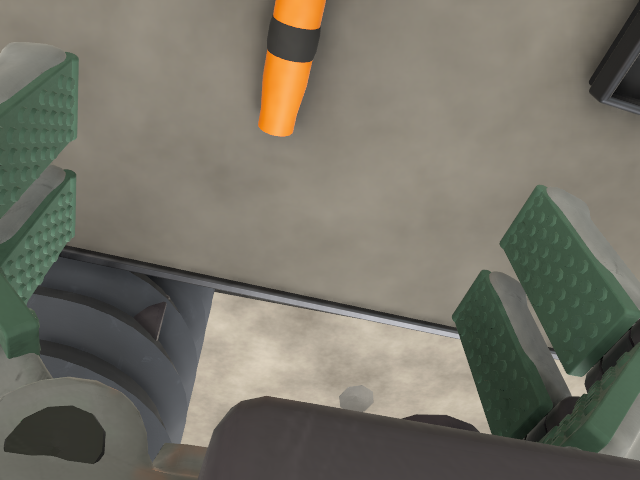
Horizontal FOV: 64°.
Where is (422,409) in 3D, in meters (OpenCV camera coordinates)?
(0.341, 0.563, 1.703)

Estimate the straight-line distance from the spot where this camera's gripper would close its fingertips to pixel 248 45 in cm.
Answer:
11.3

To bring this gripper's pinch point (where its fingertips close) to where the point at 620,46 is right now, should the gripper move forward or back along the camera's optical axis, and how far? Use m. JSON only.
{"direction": "forward", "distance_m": 0.073}

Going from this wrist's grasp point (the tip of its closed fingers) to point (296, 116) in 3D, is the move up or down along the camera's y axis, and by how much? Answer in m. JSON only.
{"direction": "up", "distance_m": 0.049}

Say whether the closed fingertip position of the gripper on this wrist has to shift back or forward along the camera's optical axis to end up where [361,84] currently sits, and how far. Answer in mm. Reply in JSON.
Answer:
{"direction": "forward", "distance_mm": 93}

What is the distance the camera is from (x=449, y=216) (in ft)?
0.895

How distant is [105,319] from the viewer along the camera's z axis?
0.285 m

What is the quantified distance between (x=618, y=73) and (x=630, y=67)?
1.7 cm

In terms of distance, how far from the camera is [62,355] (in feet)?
0.847

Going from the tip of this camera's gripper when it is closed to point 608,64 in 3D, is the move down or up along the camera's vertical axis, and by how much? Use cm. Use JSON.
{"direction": "up", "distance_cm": 6.5}

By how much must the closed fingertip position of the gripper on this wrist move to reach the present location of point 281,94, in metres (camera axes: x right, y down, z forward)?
(-0.010, -0.052, 0.076)

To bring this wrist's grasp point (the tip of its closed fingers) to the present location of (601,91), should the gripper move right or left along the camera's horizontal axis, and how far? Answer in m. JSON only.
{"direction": "right", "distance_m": 0.123}

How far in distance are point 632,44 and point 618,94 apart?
0.024 metres

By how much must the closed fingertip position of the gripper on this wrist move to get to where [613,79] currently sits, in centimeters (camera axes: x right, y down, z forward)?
(12.5, -5.7, 7.3)

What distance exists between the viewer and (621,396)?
3.00 inches

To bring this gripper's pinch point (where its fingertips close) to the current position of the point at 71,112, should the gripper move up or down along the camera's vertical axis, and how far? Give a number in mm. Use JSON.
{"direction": "up", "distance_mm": 20}

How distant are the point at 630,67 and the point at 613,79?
0.057ft

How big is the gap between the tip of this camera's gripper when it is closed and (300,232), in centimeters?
14.3

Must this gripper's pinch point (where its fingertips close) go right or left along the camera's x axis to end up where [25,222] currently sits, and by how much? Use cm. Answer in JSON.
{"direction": "left", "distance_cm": 5.7}

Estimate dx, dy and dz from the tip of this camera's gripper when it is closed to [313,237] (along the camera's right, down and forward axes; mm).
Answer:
(2, 7, 145)
